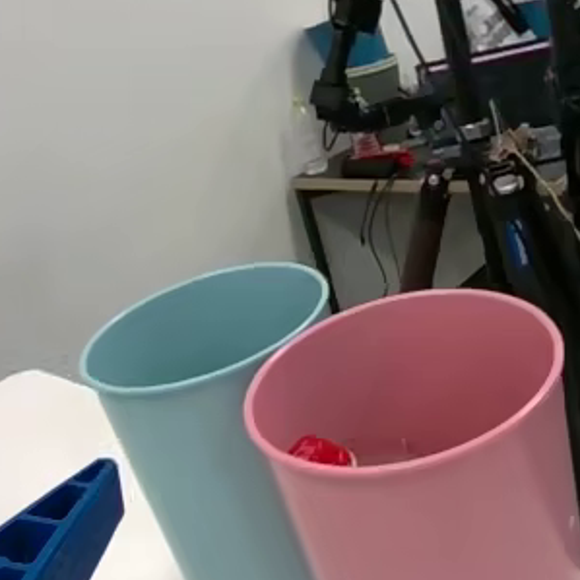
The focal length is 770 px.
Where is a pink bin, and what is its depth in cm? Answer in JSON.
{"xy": [452, 573], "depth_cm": 34.2}
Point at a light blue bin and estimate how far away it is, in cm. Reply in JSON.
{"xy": [264, 577], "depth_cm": 48.6}
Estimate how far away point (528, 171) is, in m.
0.92
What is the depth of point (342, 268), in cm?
224.7
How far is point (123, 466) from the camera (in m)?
0.76
